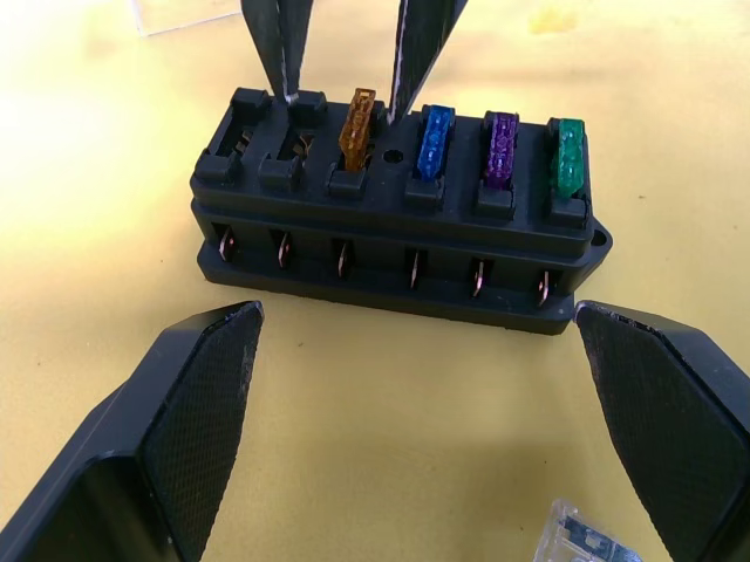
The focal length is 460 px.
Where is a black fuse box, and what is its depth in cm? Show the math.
Position in the image: (449, 246)
Endpoints: (194, 172), (609, 235)
Size in pixels = sqrt((609 - 194)**2 + (235 - 172)**2) = 420 px
True size ~ 10.2 cm
Distance = focal length * true size / size in pixels = 460 * 10.2 / 420 = 11.2 cm
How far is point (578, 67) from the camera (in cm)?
16.9
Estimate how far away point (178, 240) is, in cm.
13.4
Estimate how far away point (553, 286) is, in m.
0.11
